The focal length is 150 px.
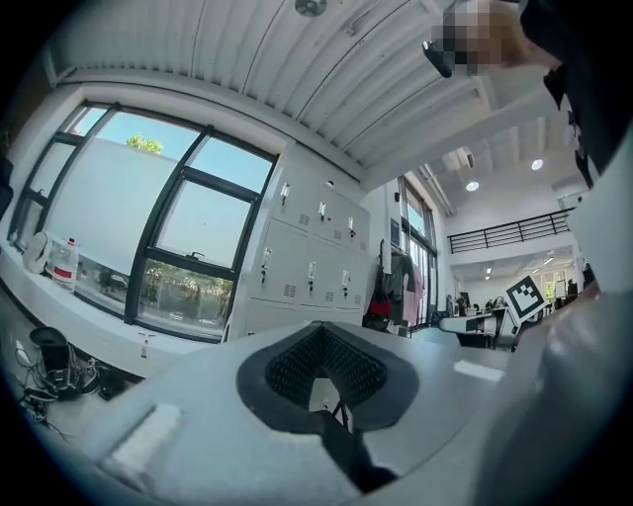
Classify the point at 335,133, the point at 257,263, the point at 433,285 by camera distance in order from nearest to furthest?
the point at 257,263 < the point at 335,133 < the point at 433,285

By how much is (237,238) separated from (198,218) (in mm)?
425

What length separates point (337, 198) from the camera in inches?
45.14

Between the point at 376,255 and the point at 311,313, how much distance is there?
149.1cm

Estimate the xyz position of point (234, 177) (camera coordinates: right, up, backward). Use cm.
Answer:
(-92.9, 76.9, -142.0)

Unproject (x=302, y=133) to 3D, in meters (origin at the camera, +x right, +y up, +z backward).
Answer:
(-0.210, 1.359, -1.525)

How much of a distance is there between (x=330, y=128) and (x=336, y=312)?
2001 millimetres

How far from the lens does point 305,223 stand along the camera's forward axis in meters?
0.931

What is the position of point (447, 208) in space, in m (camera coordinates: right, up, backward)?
(5.599, 1.732, -5.262)

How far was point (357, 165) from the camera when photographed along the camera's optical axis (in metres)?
2.025

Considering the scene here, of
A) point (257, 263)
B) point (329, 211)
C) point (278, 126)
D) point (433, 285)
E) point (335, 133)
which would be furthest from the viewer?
point (433, 285)

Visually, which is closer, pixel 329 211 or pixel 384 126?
pixel 329 211

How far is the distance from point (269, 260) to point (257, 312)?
0.908 feet

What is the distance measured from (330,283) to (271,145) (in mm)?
1699

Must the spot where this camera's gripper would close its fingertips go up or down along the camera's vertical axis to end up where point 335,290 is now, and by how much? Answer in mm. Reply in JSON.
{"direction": "down", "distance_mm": 238}

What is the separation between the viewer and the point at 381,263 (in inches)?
69.55

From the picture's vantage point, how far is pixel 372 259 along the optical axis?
1.972 metres

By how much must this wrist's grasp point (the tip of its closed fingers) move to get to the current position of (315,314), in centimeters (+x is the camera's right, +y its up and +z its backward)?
(-3.7, -36.2, -76.0)

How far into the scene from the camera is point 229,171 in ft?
4.581

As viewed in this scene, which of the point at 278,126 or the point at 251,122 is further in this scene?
the point at 278,126

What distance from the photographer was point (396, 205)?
2710 millimetres

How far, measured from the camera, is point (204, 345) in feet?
3.189

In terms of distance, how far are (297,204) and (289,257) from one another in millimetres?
344

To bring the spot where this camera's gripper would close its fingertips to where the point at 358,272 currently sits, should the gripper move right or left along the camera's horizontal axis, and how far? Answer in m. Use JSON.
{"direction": "right", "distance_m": 0.299}

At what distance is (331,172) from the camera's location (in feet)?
6.033

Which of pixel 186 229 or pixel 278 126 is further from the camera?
pixel 278 126

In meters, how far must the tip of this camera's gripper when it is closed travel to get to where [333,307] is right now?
0.926
